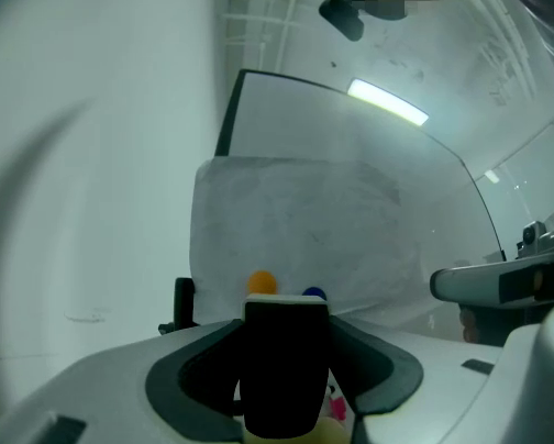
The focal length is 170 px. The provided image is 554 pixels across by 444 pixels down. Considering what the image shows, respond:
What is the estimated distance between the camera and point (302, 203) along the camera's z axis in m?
0.20

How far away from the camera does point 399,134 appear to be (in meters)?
0.41

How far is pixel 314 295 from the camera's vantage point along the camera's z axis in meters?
0.16

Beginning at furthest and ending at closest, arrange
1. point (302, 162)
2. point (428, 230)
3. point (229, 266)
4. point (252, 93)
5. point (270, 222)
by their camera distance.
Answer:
point (252, 93) → point (428, 230) → point (302, 162) → point (270, 222) → point (229, 266)

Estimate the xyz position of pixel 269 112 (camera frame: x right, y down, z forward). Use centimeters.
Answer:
(-1.4, -21.5, 29.9)

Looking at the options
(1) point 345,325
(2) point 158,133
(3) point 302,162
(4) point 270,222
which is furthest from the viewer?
(2) point 158,133

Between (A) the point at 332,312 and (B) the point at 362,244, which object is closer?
(A) the point at 332,312

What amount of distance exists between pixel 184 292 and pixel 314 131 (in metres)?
0.33

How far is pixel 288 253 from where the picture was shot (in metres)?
0.18

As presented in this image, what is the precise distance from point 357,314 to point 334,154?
0.26 metres

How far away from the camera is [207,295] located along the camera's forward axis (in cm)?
14.3

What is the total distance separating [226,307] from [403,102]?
7.157ft

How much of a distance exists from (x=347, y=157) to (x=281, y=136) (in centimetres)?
12.4

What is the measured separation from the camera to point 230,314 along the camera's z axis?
0.459ft

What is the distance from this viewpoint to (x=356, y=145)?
12.28 inches

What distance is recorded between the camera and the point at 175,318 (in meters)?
0.13

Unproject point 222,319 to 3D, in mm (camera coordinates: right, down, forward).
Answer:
(-51, 90, 136)

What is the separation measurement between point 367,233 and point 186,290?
0.22 m

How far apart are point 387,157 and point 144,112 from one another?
0.74m

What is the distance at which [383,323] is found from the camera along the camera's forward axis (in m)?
0.17

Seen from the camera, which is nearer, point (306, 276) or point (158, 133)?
point (306, 276)

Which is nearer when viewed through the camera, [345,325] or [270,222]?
[345,325]

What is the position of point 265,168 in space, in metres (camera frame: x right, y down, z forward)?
(-0.015, -0.069, 0.213)
